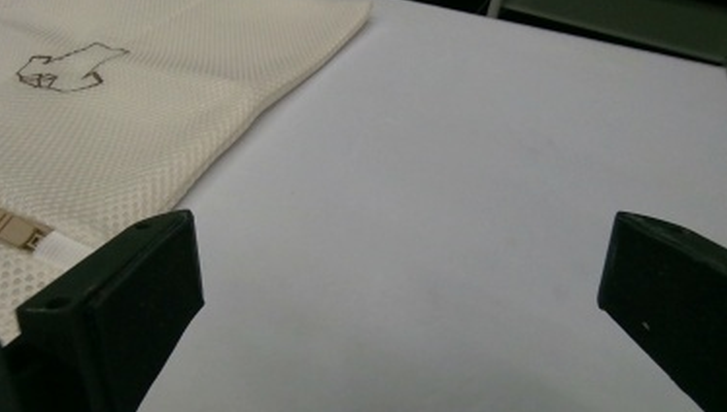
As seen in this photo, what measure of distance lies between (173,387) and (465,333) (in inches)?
4.48

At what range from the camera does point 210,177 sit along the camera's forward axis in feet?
0.738

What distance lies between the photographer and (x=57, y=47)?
30.3 cm

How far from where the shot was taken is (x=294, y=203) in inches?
8.54

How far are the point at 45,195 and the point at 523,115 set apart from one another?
281 mm

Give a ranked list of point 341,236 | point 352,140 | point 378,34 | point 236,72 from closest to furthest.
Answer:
point 341,236
point 352,140
point 236,72
point 378,34

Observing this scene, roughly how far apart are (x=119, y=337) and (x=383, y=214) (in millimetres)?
160

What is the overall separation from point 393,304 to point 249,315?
60mm

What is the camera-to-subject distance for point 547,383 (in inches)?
6.35

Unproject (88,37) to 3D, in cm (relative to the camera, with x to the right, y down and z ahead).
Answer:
(-20.7, -12.7, 31.6)

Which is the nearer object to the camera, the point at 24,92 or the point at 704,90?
the point at 24,92

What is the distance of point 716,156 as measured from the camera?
0.874 ft

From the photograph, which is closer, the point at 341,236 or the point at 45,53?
the point at 341,236

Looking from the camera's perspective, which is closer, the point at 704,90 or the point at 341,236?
the point at 341,236

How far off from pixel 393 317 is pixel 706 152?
0.239 m

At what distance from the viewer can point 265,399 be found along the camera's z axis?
0.151m

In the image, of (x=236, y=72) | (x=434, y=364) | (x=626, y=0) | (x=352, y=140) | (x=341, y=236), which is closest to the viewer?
(x=434, y=364)

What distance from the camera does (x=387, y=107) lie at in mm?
278

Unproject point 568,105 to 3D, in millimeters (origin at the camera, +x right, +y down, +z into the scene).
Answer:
(143, -70, 295)

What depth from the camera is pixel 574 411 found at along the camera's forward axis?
0.155 meters

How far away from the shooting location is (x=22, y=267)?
0.584 feet

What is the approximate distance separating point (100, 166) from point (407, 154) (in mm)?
169

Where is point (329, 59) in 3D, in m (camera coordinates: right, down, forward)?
(-0.025, -0.109, 0.315)
